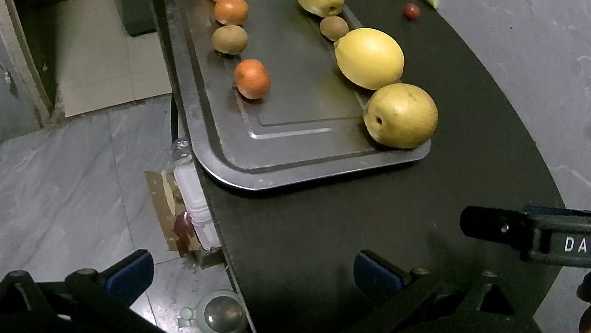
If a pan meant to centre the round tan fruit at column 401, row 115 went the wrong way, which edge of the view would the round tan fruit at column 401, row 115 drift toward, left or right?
right
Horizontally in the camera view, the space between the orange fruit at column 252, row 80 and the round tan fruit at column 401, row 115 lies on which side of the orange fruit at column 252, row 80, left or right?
right
